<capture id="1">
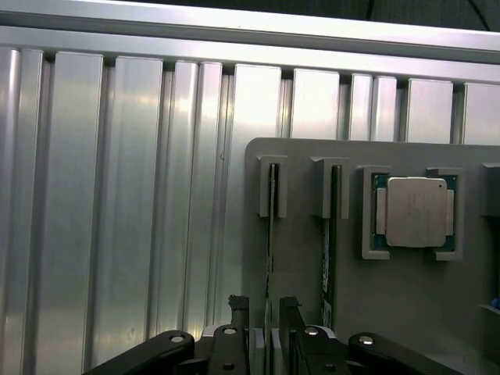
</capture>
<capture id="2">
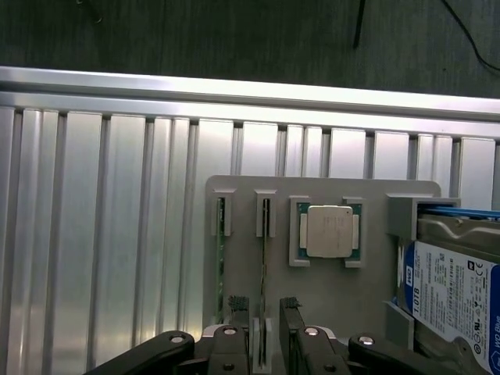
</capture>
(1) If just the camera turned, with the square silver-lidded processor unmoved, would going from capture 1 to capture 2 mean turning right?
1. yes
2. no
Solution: 1
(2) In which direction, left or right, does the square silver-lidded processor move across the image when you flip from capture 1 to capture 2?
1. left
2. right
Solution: 1
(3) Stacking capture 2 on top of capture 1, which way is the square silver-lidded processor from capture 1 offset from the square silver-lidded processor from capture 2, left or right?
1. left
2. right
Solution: 2
